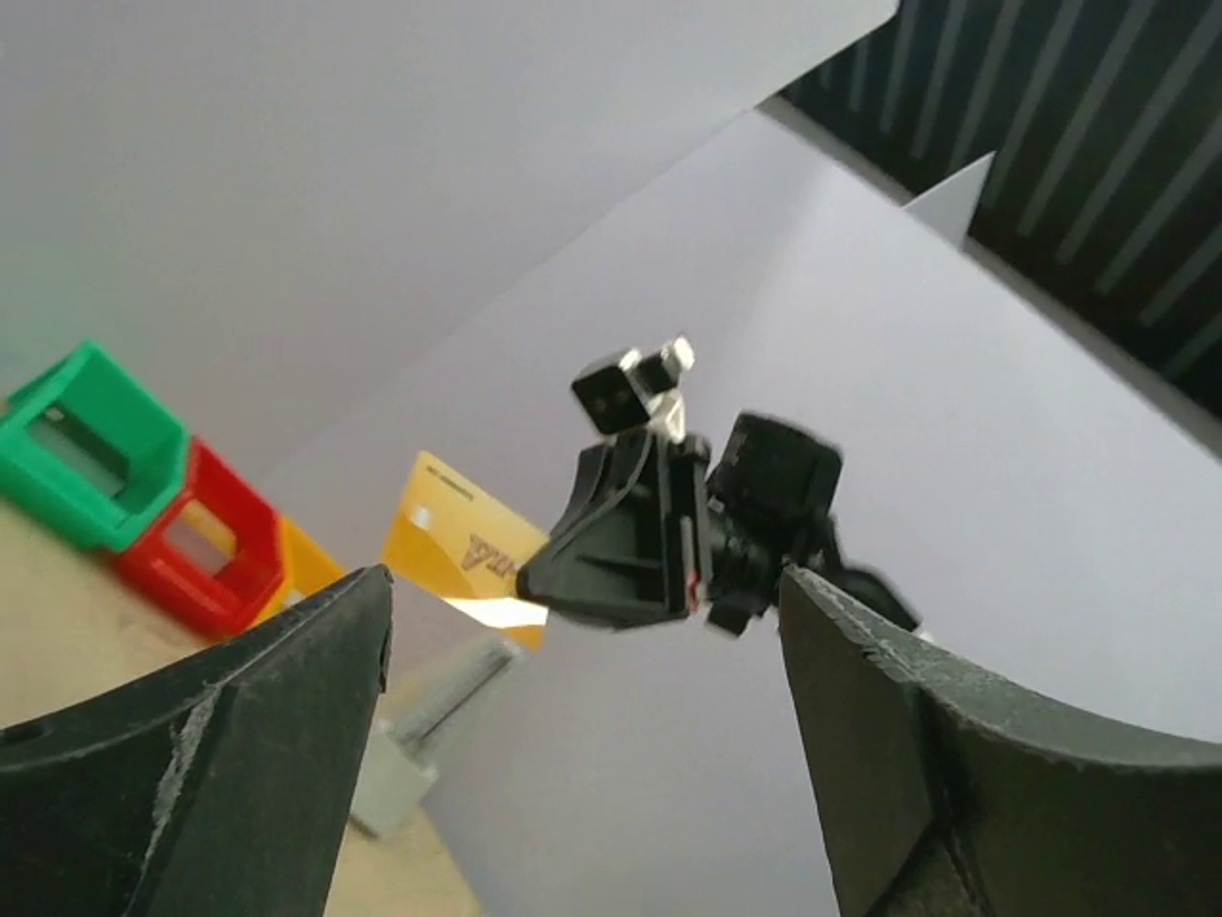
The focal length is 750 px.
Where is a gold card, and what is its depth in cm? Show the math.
Pixel: (455, 539)
Endpoints: (450, 602), (503, 507)
Size in the image = sqrt((503 - 450)**2 + (602 - 507)**2) = 109 px
Actual size ~ 4.9 cm
Distance = focal length * actual size / size in the image = 750 * 4.9 / 109 = 33.7 cm
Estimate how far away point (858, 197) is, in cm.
100.9
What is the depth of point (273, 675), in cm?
9.6
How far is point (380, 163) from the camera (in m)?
0.734
